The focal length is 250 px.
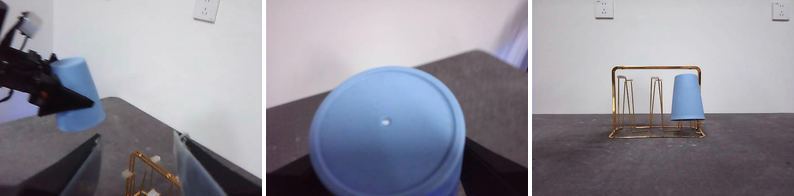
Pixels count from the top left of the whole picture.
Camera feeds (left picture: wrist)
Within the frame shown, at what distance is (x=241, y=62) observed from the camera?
2.583ft

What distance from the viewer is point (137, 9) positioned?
3.408 ft

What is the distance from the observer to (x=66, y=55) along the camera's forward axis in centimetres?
148.9

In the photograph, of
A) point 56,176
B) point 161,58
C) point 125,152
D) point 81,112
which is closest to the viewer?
point 56,176

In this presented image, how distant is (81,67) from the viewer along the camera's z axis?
0.387 m

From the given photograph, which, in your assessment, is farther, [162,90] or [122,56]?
[122,56]

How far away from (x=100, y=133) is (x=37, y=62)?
25.00 inches

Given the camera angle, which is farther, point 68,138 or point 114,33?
point 114,33

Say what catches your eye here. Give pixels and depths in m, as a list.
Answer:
- rack (144, 185): 0.762 m

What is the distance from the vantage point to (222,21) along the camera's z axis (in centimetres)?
79.8

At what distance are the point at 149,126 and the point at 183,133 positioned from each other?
0.138 meters

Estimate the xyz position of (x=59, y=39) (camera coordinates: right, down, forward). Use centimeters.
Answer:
(-41.3, -34.0, 149.8)

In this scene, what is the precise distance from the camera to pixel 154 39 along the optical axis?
1011 millimetres

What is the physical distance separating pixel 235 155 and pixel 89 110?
0.676 m

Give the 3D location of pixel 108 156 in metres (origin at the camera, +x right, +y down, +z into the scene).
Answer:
(-0.074, 0.195, 0.854)

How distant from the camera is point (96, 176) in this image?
11.8 centimetres

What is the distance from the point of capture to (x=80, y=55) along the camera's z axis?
1.386 meters

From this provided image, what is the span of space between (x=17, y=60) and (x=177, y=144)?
275 millimetres
